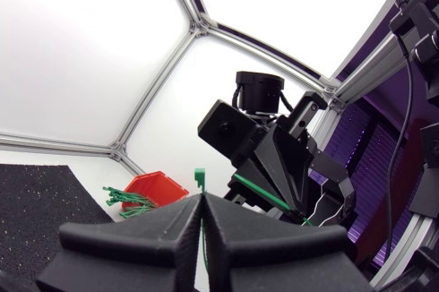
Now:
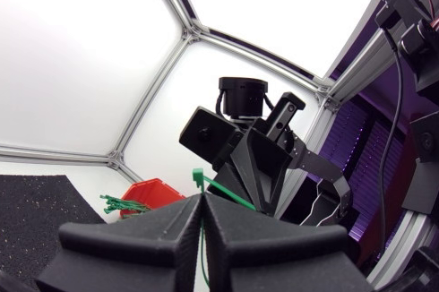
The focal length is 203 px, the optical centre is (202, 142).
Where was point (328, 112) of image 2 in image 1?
[333, 112]
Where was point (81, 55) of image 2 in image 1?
[87, 44]
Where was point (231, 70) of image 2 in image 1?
[238, 65]
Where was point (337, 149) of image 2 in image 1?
[337, 149]
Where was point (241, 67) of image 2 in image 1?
[248, 63]
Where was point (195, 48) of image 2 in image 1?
[203, 42]
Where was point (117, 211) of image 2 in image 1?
[120, 204]
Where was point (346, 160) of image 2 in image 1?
[346, 161]
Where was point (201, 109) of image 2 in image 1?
[222, 103]
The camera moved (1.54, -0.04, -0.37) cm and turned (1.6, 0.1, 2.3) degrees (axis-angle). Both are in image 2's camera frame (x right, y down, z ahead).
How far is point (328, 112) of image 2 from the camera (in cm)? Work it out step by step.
In image 1: (333, 112)
Lens distortion: too large to triangulate
Estimated depth ≈ 69.2 cm
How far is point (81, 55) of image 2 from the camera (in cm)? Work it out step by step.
In image 1: (87, 44)
Lens distortion: too large to triangulate
Estimated depth ≈ 52.2 cm
